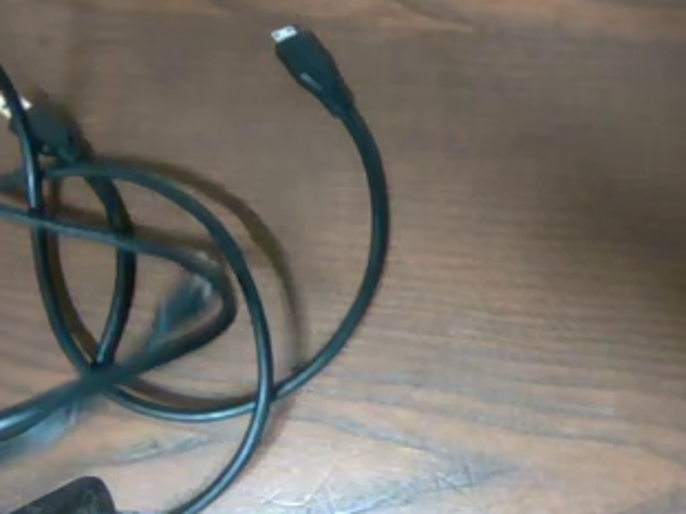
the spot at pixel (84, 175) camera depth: 0.324 m
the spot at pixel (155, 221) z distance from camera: 0.315 m
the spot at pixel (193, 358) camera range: 0.298 m
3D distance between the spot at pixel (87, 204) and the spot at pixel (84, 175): 0.012 m
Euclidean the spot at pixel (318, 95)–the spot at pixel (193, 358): 0.120 m
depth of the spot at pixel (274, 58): 0.322 m
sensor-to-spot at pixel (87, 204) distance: 0.322 m
